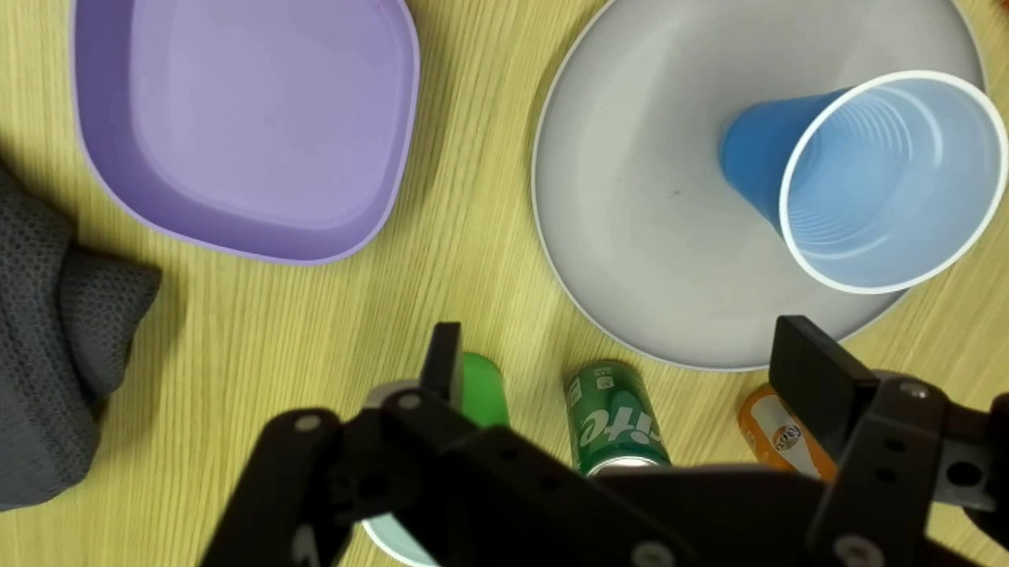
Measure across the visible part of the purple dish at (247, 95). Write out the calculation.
True size ≈ 18.1 cm
Edges: (79, 132), (411, 132)
Apparent size = 411 − 79 = 332 px
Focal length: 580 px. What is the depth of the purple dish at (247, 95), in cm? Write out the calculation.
Distance = focal length × true size / apparent size = 580 × 18.1 / 332 = 31.6 cm
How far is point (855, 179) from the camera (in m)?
0.32
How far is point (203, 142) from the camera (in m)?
0.35
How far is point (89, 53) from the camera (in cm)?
31.0
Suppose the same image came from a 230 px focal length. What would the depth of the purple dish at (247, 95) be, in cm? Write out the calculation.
Distance = focal length × true size / apparent size = 230 × 18.1 / 332 = 12.5 cm
